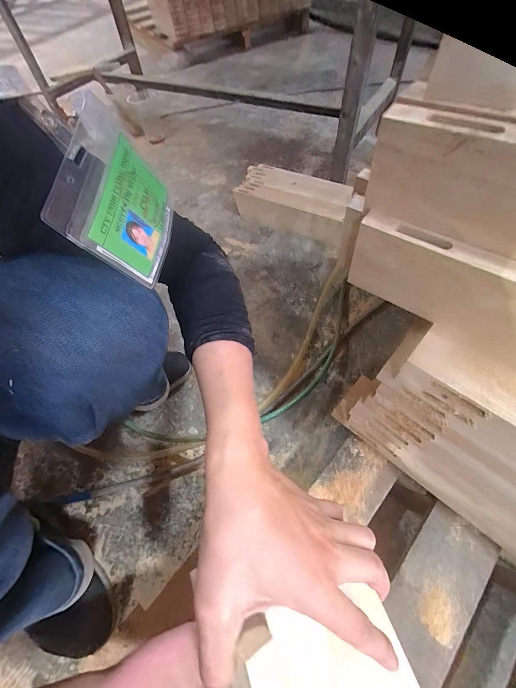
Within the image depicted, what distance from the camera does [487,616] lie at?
396 millimetres

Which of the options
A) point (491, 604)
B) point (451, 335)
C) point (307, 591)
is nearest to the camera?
point (307, 591)

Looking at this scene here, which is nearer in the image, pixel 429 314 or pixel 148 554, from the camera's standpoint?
pixel 429 314

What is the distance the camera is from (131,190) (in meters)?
0.20

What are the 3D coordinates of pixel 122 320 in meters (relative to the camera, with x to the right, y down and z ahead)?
(-0.090, -0.015, 0.195)

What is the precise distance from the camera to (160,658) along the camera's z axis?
0.26m

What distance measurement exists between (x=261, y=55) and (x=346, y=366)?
2.00 meters

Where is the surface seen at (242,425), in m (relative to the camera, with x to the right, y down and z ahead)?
(-0.011, 0.055, 0.199)

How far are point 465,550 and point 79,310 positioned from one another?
474 millimetres

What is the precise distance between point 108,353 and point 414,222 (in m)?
0.25

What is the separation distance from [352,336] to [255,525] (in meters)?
0.53

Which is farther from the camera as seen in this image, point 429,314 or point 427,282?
point 429,314

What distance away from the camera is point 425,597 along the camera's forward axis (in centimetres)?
32.1

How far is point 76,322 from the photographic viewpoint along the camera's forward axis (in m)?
0.18

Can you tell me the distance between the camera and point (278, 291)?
0.72 meters

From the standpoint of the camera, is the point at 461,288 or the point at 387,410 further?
the point at 387,410

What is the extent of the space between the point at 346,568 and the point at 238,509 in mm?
87

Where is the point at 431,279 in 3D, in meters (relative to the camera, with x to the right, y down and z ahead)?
(0.146, -0.055, 0.247)

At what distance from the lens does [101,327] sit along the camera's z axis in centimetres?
18.4

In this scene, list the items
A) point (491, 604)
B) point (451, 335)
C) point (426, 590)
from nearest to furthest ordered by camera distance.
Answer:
point (451, 335) < point (426, 590) < point (491, 604)

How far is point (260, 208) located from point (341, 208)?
0.22 meters

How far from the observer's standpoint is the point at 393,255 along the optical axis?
0.810 feet

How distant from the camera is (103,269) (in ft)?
0.66
